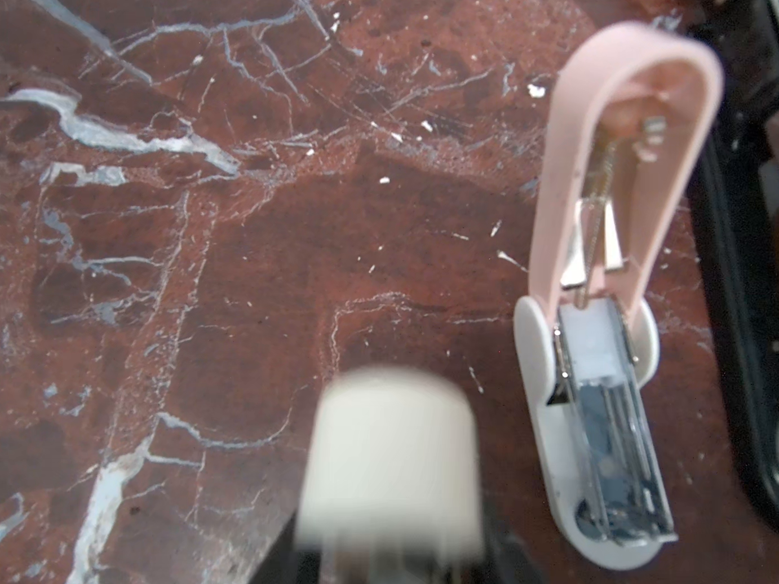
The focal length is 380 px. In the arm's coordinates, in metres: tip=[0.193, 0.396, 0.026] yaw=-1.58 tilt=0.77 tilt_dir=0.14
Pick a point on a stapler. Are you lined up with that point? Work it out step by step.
Stapler: pixel (637, 93)
Spot straight below the gripper: (395, 502)
Error right in the image ≈ 0.048 m
Error up in the image ≈ 0.068 m
Image right, in the arm's axes = (cos(yaw), sin(yaw)) = (cos(-1.58), sin(-1.58)) = (-0.009, -1.000)
Image up, in the arm's axes = (-sin(yaw), cos(yaw)) = (1.000, -0.009)
Move = error right · image right + error up · image up = 0.048 · (-0.009, -1.000) + 0.068 · (1.000, -0.009) = (0.068, -0.049) m
Target = tip + move = (0.193, 0.396) + (0.068, -0.049) = (0.261, 0.347) m
Distance to move = √(0.068² + (-0.049)²) = 0.084 m
Lined up (within 0.02 m)? 0.084 ≥ 0.02, so no
